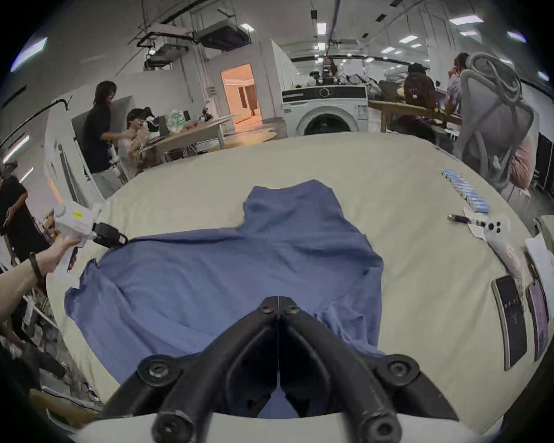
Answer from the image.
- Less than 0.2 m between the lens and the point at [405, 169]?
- no
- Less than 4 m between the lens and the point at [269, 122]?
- no
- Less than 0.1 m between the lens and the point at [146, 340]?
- no
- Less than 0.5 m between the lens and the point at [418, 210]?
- yes
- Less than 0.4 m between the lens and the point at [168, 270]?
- yes
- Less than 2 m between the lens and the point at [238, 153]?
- yes
